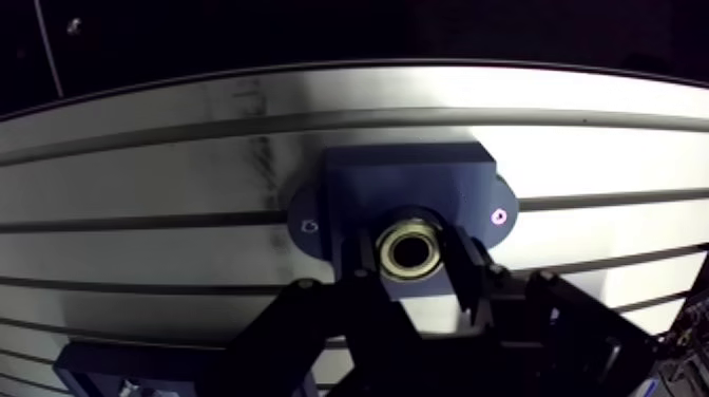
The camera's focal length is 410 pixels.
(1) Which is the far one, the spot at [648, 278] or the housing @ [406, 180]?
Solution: The spot at [648, 278].
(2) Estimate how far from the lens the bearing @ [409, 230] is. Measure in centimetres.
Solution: About 17.1 centimetres.
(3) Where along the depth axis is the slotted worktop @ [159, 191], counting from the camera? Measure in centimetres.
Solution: About 20.1 centimetres.
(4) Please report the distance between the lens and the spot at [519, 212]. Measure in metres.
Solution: About 0.207 metres.
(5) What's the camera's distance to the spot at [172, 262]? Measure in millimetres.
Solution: About 224 millimetres.
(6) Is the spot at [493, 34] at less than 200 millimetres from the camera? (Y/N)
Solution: Y.
